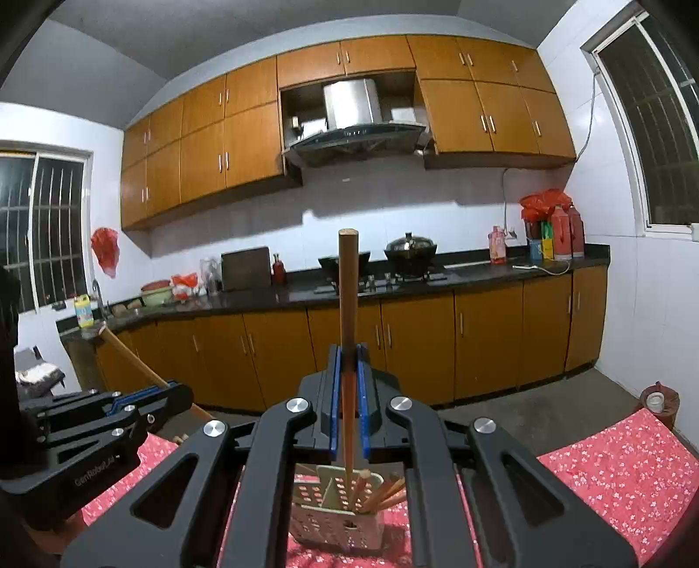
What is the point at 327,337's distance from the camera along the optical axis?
1351 mm

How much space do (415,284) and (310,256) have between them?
82.6cm

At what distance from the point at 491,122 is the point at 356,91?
860 millimetres

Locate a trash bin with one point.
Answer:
[657,400]

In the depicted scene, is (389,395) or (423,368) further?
(423,368)

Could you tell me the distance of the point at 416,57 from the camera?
122.9 centimetres

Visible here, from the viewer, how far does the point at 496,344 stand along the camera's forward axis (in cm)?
126.8

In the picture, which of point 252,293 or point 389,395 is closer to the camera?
point 389,395

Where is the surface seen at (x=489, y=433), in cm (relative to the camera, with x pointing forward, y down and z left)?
(6.0, 4.2, -4.0)

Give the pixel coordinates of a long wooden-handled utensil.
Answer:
(347, 296)

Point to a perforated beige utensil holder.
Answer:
(337, 519)

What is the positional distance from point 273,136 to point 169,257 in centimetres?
144.4

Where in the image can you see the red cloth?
(611, 472)

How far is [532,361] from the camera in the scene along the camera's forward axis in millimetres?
1259

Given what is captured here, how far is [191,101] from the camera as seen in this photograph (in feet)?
4.645

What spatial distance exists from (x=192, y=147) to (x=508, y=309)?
2.232 meters

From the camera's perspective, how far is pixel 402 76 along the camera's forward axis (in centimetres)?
133.2

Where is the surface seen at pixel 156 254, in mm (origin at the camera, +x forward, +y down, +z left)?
(2026, -276, 1781)

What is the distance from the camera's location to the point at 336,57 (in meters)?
1.285

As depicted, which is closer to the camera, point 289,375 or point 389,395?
point 389,395

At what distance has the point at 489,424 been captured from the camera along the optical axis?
2.50 inches
